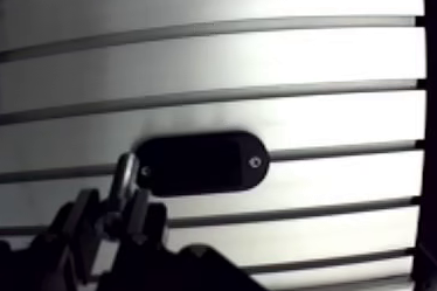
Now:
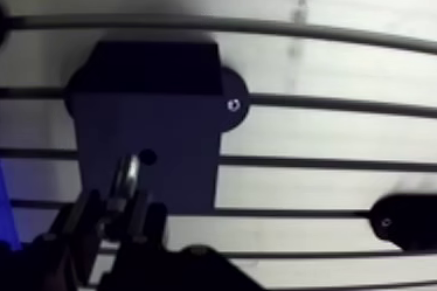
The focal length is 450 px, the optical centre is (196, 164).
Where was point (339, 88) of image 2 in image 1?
[43, 33]
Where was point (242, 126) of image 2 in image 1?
out of view
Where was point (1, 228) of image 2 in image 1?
out of view
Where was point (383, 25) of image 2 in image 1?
out of view
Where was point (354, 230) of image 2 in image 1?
hidden
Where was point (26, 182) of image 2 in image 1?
out of view
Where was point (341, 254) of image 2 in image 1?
hidden
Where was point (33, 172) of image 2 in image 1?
out of view
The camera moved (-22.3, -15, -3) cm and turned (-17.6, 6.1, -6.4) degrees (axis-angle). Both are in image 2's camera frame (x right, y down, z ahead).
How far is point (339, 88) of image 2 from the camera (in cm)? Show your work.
In image 1: (43, 33)
Lens distortion: too large to triangulate
Estimated depth ≈ 28.4 cm
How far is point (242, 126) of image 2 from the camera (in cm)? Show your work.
In image 1: out of view, so can't triangulate
Estimated depth ≈ 30.3 cm
